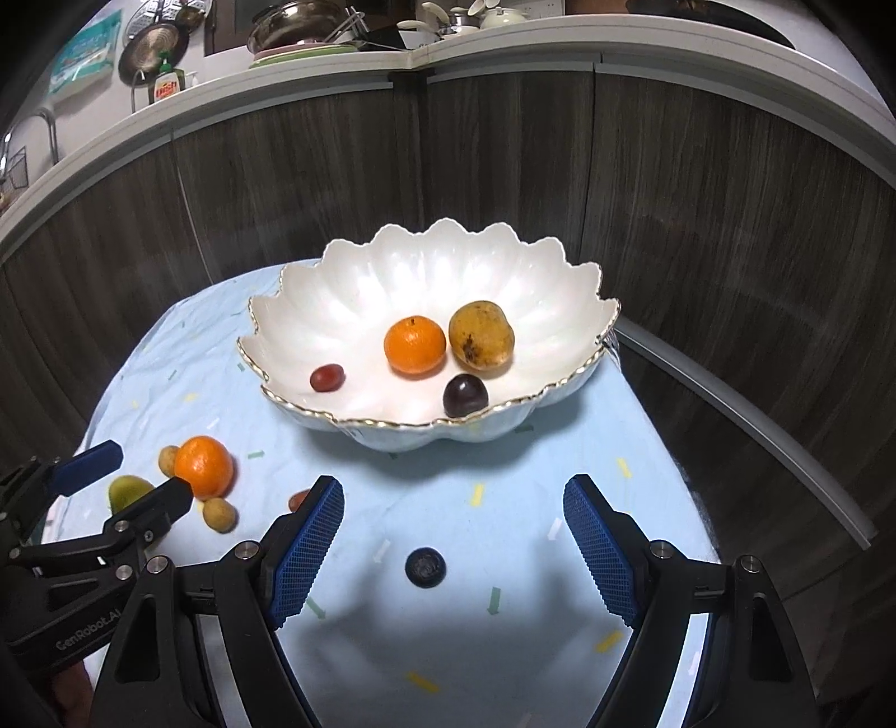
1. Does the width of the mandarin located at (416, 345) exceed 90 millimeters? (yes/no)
no
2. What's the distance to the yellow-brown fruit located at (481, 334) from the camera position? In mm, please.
237 millimeters
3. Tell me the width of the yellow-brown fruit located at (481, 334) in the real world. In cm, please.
4.7 centimeters
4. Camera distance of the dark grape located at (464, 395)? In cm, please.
21.7 centimeters
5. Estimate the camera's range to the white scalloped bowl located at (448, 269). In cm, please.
35.1 centimeters
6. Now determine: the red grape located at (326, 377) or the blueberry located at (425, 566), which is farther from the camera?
the red grape
